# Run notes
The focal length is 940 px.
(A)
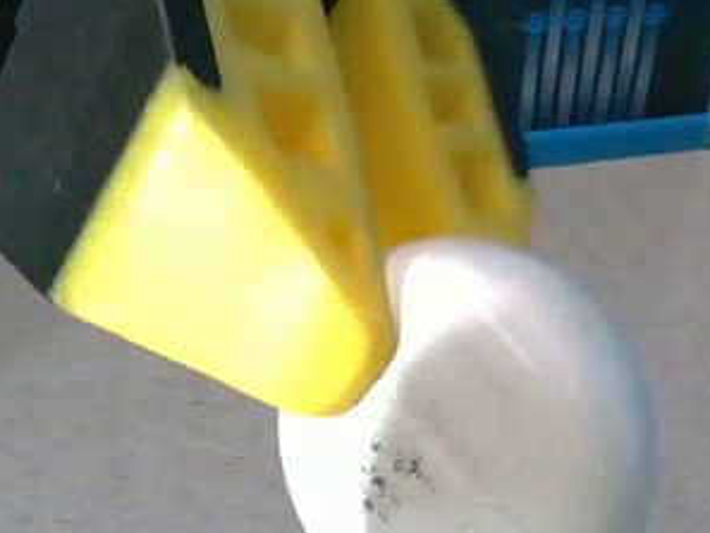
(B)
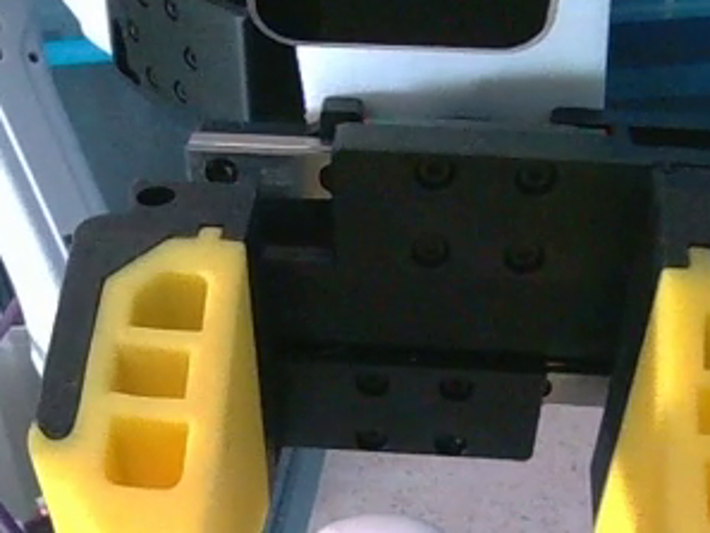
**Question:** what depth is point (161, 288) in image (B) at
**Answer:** 0.14 m

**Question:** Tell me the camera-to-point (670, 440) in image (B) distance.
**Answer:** 0.12 m

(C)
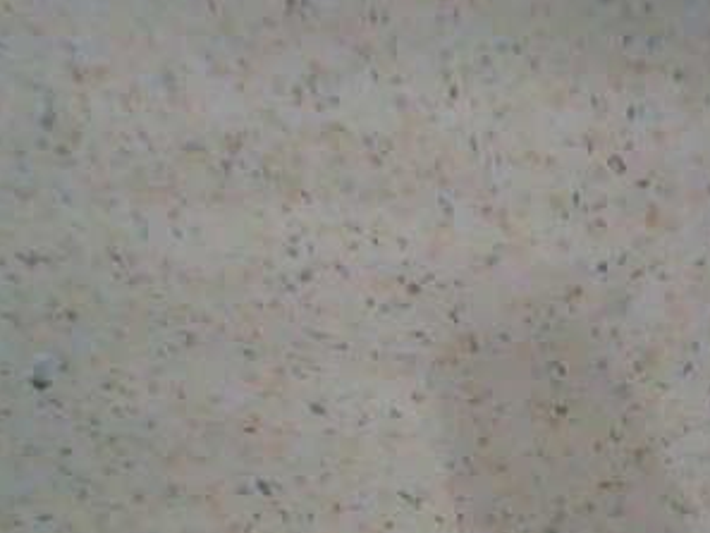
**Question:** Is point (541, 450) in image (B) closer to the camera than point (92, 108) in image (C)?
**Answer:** nope

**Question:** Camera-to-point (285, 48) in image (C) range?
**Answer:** 0.25 m

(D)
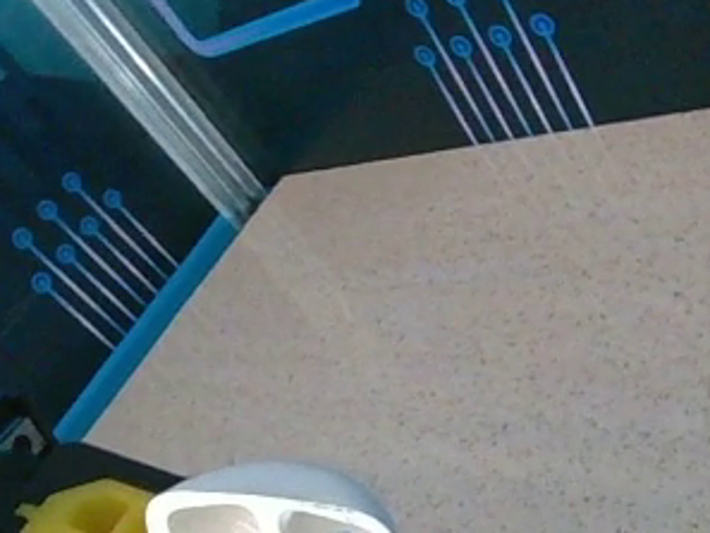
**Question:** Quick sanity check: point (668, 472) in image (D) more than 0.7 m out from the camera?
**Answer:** nope

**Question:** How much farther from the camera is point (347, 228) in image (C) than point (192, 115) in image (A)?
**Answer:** 0.15 m

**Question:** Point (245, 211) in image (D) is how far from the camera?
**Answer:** 1.02 m

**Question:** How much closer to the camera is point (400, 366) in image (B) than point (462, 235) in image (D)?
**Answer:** 0.52 m

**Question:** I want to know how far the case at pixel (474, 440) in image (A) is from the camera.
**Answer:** 0.10 m

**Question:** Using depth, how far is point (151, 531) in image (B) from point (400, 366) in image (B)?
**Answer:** 0.07 m

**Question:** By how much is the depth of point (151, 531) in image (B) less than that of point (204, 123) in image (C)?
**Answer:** 0.14 m

